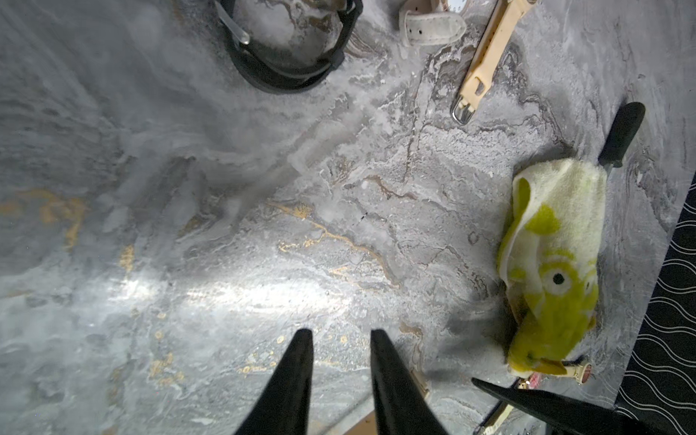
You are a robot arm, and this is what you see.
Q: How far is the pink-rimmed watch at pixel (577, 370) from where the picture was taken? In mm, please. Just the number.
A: 404
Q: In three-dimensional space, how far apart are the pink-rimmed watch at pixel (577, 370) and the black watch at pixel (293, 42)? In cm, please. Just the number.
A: 56.3
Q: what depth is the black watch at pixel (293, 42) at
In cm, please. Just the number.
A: 12.3
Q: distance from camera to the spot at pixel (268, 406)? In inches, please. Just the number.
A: 2.5
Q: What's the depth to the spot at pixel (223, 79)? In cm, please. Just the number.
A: 11.3
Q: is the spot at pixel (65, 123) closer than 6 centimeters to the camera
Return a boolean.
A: false
